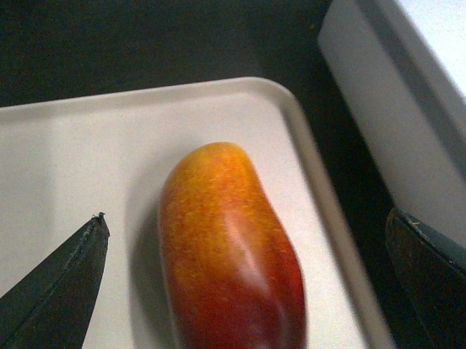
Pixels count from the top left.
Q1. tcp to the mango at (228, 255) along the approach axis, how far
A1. Looking down the gripper's axis, the fingertips are behind the mango at (228, 255) by 1.8 cm.

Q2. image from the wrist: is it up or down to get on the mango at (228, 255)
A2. For pointing at the mango at (228, 255), the required shift in the wrist image is down.

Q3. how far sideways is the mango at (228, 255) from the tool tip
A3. The lateral shift required before the jaws line up with the mango at (228, 255) is 0.4 cm to the left.

